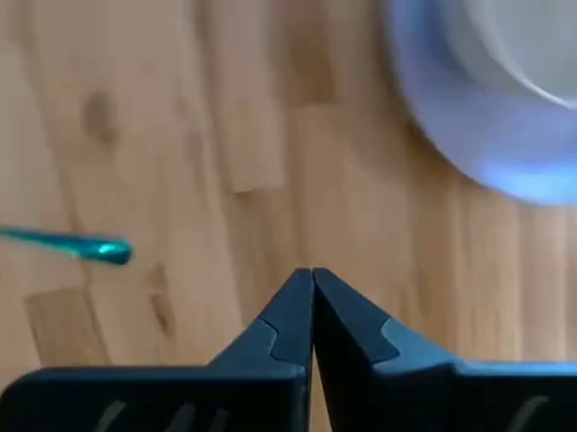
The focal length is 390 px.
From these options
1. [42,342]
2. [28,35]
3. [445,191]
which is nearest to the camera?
[28,35]

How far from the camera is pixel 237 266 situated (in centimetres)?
26.5

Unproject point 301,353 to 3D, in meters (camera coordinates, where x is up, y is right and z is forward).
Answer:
(-0.022, 0.002, 0.061)

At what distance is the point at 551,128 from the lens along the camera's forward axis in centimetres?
29.9

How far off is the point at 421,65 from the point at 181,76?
157 millimetres

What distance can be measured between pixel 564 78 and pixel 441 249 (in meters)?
0.145

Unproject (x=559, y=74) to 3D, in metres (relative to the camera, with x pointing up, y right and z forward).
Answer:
(0.099, 0.189, 0.274)

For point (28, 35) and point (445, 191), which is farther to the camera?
point (445, 191)

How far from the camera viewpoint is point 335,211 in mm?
273

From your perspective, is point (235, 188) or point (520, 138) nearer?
point (235, 188)

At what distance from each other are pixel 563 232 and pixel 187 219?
0.987 ft

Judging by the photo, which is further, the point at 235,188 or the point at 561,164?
the point at 561,164

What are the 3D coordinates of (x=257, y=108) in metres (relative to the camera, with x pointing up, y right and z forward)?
(0.068, -0.020, 0.247)

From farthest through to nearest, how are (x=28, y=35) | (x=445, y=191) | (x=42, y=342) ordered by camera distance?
(x=445, y=191), (x=42, y=342), (x=28, y=35)

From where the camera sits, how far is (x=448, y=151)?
279mm

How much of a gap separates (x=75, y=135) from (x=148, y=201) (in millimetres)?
57

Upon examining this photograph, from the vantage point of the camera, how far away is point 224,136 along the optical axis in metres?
0.245

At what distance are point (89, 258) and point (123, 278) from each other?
24 millimetres

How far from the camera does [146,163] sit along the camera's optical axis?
0.778 ft

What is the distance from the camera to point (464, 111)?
10.93 inches

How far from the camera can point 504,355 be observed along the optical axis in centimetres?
33.7

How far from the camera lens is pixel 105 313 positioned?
25.0 centimetres

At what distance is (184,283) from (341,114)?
154 mm
